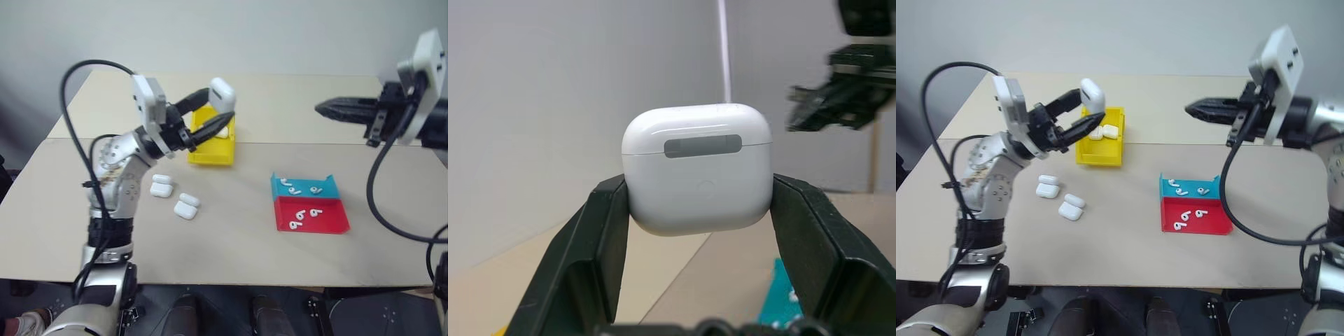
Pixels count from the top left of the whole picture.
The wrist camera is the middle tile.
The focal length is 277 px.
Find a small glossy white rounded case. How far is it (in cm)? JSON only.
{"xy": [698, 166], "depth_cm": 8.8}
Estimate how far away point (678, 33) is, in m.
0.954
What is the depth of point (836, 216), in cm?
6.7
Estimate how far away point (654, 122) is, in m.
0.087
